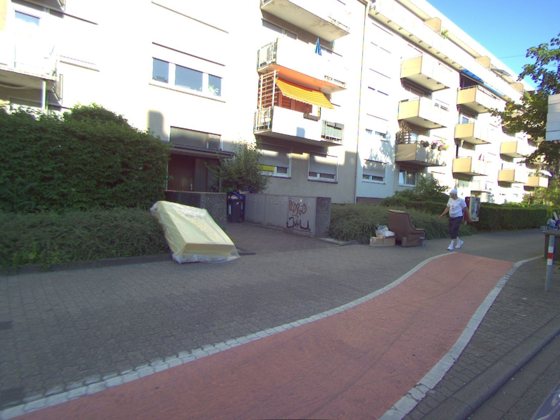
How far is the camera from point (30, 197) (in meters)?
7.20

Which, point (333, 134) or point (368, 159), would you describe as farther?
point (368, 159)

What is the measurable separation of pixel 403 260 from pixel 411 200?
1114cm

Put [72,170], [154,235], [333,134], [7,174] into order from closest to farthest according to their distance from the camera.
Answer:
[154,235] → [7,174] → [72,170] → [333,134]

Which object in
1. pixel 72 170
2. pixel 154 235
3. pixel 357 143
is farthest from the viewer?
pixel 357 143

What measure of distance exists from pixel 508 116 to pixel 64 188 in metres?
17.3

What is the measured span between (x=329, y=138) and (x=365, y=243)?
8599mm

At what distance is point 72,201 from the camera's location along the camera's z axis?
7.66m

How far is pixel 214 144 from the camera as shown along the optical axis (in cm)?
1449

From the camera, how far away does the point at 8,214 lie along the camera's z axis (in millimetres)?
6807

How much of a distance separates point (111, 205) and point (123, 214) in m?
1.77

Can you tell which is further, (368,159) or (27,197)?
(368,159)

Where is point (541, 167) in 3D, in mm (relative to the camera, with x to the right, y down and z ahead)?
(33856, -5326, 43466)

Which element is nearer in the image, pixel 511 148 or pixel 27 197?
pixel 27 197

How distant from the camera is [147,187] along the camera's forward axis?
851 centimetres

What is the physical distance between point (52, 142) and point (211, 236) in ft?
12.6

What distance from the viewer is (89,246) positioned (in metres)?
5.74

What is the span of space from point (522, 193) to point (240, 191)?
39.6 meters

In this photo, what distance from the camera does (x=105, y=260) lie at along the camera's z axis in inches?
224

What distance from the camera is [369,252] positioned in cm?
830

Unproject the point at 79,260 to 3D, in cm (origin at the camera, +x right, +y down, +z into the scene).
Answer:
(-306, 74, 547)

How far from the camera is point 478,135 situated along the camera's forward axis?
2794 centimetres

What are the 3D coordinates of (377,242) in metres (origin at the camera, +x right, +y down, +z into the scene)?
(2.69, 0.85, 9.44)
